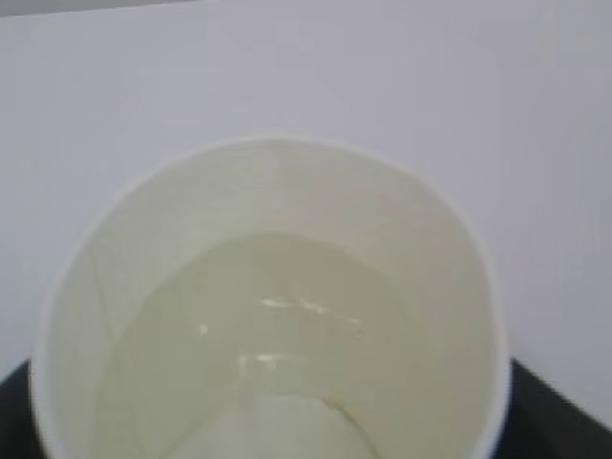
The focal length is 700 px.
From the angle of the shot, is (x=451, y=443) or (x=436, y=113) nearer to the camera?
(x=451, y=443)

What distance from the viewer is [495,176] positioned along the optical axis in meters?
0.276

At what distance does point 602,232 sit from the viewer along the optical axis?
253 mm

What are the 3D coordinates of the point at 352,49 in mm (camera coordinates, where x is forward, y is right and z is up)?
(349, 23, 89)

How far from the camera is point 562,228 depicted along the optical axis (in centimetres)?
25.4

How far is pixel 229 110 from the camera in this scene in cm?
30.2

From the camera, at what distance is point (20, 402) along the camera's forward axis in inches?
3.69

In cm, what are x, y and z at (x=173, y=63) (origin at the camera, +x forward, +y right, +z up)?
(33.1, -6.3, 8.0)

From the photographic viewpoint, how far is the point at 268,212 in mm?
137

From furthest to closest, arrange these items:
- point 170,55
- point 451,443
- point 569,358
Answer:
point 170,55 → point 569,358 → point 451,443

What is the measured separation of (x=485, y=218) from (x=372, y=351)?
124 mm

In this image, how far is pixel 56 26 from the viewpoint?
1.160 feet

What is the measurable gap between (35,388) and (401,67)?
274mm

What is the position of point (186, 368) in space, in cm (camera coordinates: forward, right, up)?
(14.4, -2.5, -2.8)

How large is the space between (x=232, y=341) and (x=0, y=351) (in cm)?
8.8

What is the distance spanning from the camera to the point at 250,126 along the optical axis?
29.4cm

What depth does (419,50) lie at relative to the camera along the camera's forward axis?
0.350 m

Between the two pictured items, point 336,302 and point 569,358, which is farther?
point 569,358

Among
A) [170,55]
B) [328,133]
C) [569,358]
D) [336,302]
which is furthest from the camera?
[170,55]

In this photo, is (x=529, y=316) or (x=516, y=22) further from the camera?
(x=516, y=22)

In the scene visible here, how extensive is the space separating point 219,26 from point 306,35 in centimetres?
4.6

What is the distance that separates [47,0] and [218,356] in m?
0.307

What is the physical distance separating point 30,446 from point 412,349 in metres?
0.070
